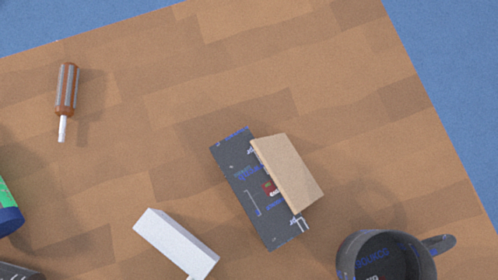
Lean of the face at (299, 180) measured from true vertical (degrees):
37
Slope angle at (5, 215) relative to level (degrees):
53
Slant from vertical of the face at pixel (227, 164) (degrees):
90
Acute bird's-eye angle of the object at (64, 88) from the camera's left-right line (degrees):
90
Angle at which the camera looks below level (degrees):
77
